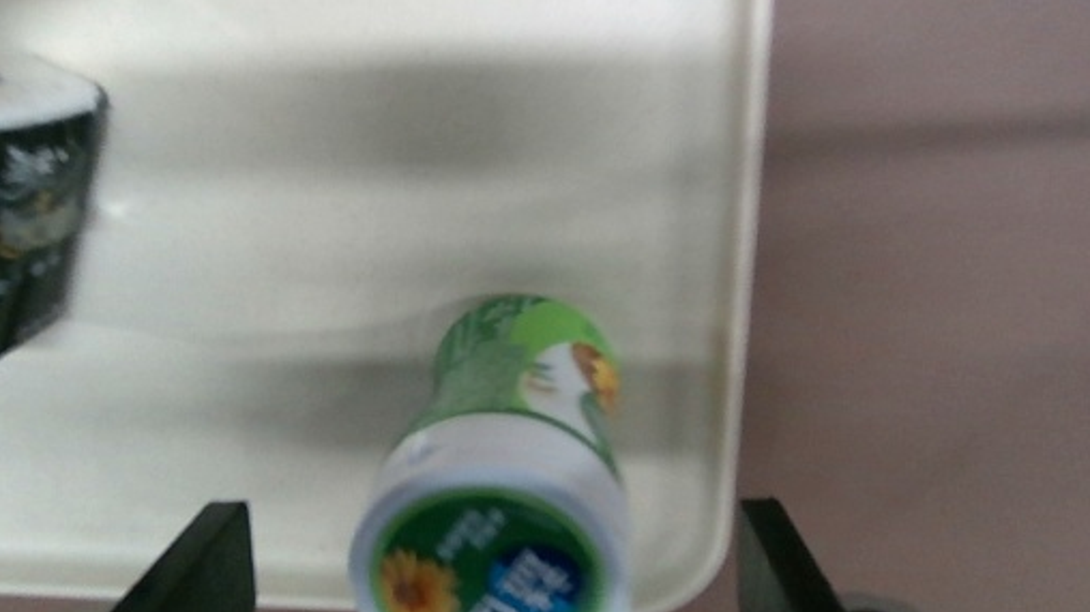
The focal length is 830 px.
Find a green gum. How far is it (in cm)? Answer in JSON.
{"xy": [503, 514], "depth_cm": 15.0}
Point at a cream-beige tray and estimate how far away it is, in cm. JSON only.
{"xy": [503, 31], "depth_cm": 20.6}
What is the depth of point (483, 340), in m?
0.206
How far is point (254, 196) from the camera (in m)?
0.224
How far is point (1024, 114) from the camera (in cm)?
20.7
